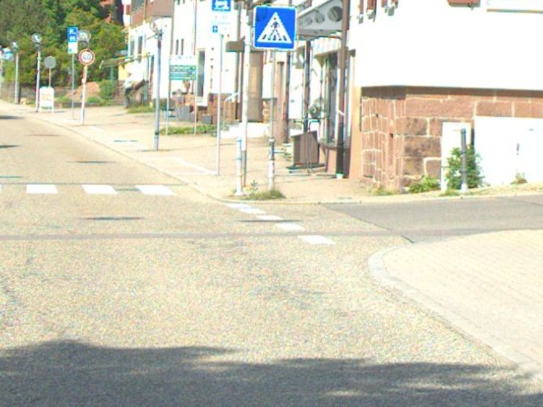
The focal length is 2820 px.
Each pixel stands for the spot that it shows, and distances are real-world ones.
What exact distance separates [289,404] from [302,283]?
904 cm

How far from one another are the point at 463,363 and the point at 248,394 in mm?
2164

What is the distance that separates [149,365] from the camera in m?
16.0

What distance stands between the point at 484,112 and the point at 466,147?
65 cm

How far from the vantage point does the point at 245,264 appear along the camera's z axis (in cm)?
2521

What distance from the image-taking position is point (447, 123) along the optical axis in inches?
1705

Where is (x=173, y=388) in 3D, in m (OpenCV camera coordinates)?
(-0.52, 0.96, 14.80)

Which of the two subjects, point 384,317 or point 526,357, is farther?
point 384,317

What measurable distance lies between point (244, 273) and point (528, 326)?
223 inches

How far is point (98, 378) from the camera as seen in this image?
15.2 meters

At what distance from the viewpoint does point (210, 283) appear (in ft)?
75.4

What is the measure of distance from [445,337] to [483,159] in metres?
25.2

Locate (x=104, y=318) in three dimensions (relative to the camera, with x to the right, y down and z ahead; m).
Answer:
(-1.14, 0.78, 19.24)

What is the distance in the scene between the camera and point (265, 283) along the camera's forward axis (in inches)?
906

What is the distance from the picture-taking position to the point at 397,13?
4788 centimetres

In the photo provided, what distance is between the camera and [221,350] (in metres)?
16.9

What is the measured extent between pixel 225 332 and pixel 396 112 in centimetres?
3047

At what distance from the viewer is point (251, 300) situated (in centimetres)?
2099

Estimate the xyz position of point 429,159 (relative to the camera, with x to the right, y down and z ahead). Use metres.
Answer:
(2.42, -0.68, 43.35)
